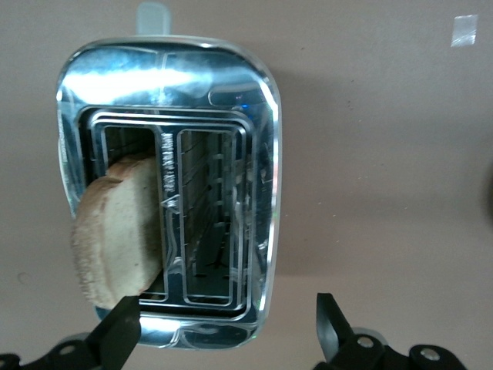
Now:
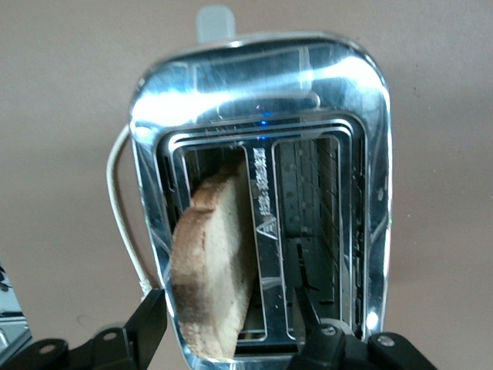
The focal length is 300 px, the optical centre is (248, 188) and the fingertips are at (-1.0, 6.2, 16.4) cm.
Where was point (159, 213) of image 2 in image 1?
[78, 178]
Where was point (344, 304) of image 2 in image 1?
[234, 278]
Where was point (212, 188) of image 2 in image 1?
[128, 163]
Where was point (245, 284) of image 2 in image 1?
[158, 253]
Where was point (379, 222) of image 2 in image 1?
[263, 209]
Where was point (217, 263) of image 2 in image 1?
[119, 227]
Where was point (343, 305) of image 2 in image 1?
[233, 279]
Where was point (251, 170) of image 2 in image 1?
[160, 152]
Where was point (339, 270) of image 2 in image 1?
[231, 248]
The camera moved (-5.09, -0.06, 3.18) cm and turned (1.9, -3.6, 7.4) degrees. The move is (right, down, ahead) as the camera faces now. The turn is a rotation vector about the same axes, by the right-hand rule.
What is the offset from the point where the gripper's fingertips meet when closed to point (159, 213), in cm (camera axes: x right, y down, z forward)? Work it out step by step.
Match in image 1: (78, 178)
Lens distortion: small
Corrected for the turn = (78, 178) rotated by (-1.9, 3.6, -7.4) degrees = (103, 208)
Parallax in x = 103 - 159 = -56 px
Pixels from centre = 103 - 248 = -145 px
Depth = (focal length * move right - pixels from centre * move ahead) / parallax = (300 * (-5.09) - (-145) * 3.18) / (-56) = (-1527 - (-461.1)) / (-56) = -1065.9 / (-56) = 19.0 cm
Right of the camera = (x - centre x) * depth / focal length = (159 - 248) * 19.0 / 300 = -5.6 cm
Down from the camera = (y - centre y) * depth / focal length = (213 - 188) * 19.0 / 300 = 1.6 cm
Offset = (right, down, depth) - fingertips = (-5.6, 1.6, 19.0) - (-1.0, 6.2, 16.4) = (-4.6, -4.6, 2.6) cm
Between the fingers? no
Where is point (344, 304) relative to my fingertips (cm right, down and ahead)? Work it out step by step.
Match in image 1: (234, 278)
Lens distortion: small
Corrected for the turn = (234, 278) rotated by (-1.9, 3.6, -7.4) degrees = (265, 289)
Parallax in x = 265 - 344 = -79 px
Pixels from centre = 265 - 248 = 17 px
Depth = (focal length * move right - pixels from centre * move ahead) / parallax = (300 * (-5.09) - 17 * 3.18) / (-79) = (-1527 - 54.06) / (-79) = -1581.06 / (-79) = 20.0 cm
Right of the camera = (x - centre x) * depth / focal length = (344 - 248) * 20.0 / 300 = 6.4 cm
Down from the camera = (y - centre y) * depth / focal length = (304 - 188) * 20.0 / 300 = 7.7 cm
Offset = (right, down, depth) - fingertips = (6.4, 7.7, 20.0) - (-1.0, 6.2, 16.4) = (7.4, 1.5, 3.6) cm
Between the fingers? no
